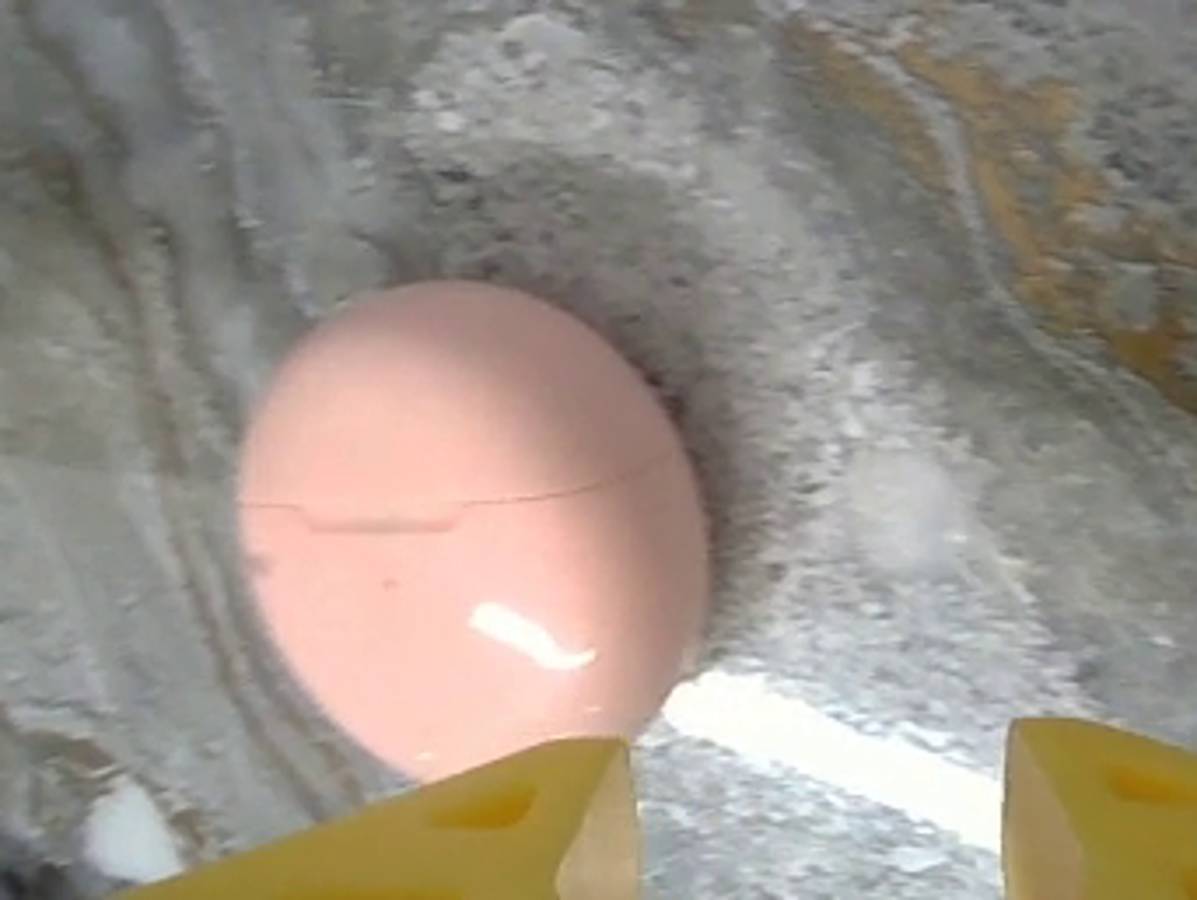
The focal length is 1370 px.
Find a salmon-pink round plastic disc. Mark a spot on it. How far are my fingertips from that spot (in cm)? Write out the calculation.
Where the fingertips would meet: at (819, 787), depth: about 9.4 cm
Salmon-pink round plastic disc: at (467, 488), depth: about 12.0 cm
Forward = object depth - fingertip depth = 12.0 - 9.4 = 2.6 cm
Right of the fingertips: about -3.1 cm
Down from the fingertips: about -1.6 cm
Total distance = sqrt(forward^2 + right^2 + down^2) = sqrt(2.6^2 + (-3.1)^2 + (-1.6)^2) = 4.4 cm
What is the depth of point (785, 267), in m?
0.124
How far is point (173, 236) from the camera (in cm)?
15.8
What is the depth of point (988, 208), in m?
0.114
